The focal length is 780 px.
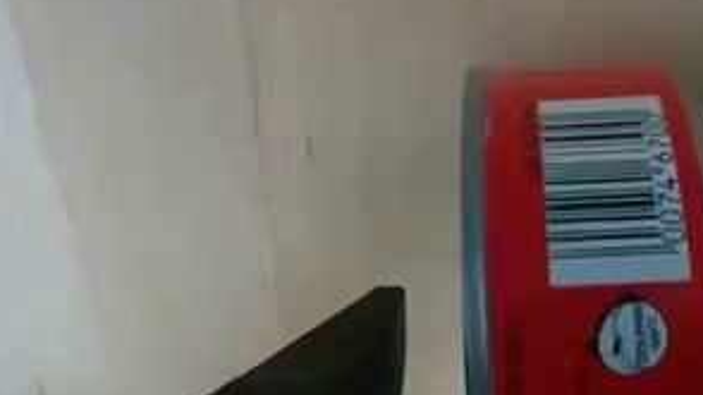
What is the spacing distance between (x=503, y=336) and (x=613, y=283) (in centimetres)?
1.4

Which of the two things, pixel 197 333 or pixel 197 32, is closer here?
pixel 197 32

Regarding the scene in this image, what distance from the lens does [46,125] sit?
0.602 feet

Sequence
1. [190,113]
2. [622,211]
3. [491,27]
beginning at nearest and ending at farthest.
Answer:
[622,211] < [491,27] < [190,113]

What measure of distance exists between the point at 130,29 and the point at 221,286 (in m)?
0.07

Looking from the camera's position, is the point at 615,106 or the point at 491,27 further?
the point at 491,27

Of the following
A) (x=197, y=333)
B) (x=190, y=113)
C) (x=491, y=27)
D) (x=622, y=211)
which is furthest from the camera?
(x=197, y=333)

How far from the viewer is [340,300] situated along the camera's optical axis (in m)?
0.20

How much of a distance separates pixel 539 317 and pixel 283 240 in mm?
107

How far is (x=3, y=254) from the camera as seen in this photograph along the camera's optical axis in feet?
0.67

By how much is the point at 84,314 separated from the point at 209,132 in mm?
65

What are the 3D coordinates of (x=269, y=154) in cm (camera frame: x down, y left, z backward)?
(-1.0, 1.7, -17.7)

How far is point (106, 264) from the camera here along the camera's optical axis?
0.658 feet

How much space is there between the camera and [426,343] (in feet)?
0.65

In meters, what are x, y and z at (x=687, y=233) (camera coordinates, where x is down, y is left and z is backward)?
(0.004, -0.040, -0.087)

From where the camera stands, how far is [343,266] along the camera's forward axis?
0.19 m

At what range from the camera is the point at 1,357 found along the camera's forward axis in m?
0.22

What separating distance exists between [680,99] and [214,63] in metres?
0.10

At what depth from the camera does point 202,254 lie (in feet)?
0.64

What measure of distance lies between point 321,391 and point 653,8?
0.363 feet

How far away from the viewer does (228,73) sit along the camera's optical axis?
169 millimetres

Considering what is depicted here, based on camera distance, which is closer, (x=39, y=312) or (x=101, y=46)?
(x=101, y=46)

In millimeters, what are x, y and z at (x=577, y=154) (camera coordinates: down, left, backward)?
(-5, -29, -95)
